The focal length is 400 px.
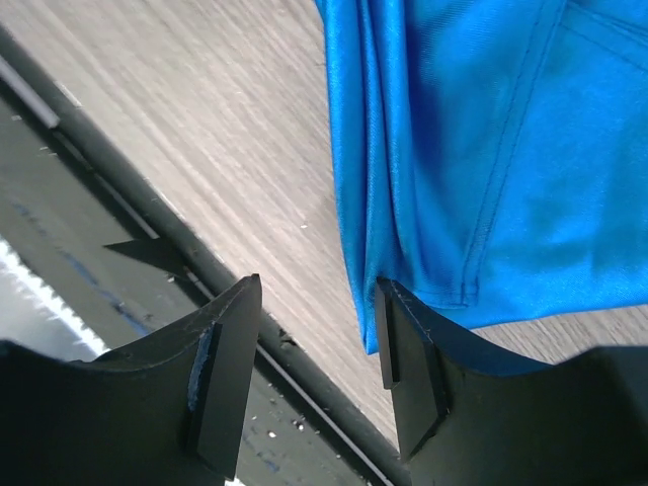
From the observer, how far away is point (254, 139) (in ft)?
0.596

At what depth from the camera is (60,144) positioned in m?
0.239

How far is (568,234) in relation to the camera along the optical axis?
0.470 ft

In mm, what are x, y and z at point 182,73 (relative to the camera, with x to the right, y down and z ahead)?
(-65, -78, 180)

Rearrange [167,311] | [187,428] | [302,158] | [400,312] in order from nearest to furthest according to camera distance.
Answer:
[187,428], [400,312], [302,158], [167,311]

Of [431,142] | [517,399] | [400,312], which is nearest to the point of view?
[517,399]

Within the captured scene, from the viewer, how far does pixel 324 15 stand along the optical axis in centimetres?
13.3

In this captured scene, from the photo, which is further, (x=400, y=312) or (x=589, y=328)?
(x=589, y=328)

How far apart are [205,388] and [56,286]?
263 mm

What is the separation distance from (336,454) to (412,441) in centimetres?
18.6

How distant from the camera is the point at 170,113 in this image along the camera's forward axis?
192 millimetres

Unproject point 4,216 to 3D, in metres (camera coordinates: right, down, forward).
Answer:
(-0.223, -0.018, 0.272)

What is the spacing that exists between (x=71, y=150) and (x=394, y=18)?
216 millimetres

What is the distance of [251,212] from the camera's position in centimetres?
20.0

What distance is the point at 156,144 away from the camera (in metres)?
0.203

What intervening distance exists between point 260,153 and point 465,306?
11.2cm

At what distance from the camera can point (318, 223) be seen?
189 mm

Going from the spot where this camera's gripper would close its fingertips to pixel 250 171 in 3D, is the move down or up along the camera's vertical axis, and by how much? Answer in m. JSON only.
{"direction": "up", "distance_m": 0.052}

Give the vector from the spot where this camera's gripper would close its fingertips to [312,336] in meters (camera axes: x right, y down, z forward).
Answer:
(-0.005, 0.035, 0.073)

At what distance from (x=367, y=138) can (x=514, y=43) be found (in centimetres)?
5.5

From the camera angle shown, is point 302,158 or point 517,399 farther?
point 302,158

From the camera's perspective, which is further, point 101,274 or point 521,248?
point 101,274

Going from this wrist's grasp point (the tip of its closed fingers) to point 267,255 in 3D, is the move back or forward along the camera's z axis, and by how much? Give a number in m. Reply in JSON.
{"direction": "forward", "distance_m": 0.059}

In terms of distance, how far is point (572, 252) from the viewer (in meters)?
0.144

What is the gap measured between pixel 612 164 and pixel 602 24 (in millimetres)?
43

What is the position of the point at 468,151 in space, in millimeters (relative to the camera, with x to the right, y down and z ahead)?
(52, -33, 144)

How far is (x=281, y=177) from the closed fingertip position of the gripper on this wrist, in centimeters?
6.3
